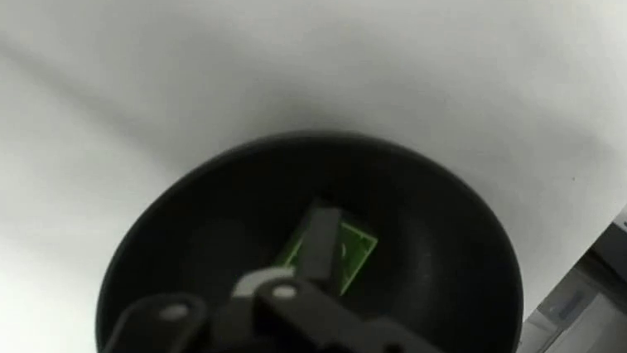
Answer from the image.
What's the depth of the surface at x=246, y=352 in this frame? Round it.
4 inches
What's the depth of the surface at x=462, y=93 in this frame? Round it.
11 inches
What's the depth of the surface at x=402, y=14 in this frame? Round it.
11 inches
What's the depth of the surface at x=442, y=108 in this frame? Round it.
11 inches
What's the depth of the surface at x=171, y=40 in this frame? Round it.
11 inches
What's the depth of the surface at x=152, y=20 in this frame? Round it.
10 inches
